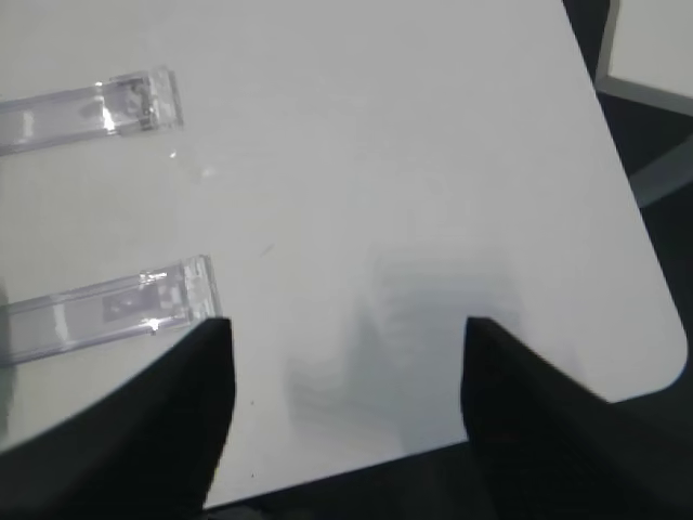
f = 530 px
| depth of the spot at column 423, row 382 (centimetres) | 30.5 |
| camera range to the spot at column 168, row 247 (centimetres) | 31.1 |
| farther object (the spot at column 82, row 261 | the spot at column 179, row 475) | spot at column 82, row 261 |
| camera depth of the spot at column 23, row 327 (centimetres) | 29.4 |
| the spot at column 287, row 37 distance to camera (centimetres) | 35.1 |
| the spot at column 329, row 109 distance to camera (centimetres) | 34.1 |
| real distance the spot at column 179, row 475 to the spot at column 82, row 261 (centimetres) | 25.2 |
